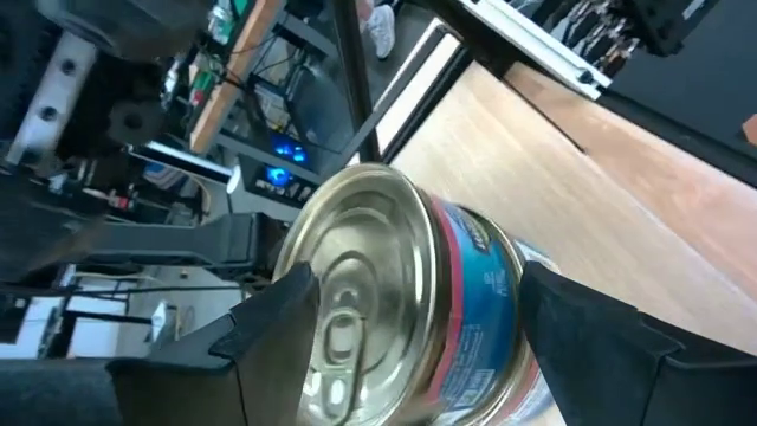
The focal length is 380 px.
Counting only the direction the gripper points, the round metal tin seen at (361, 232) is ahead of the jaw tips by 1 centimetre.
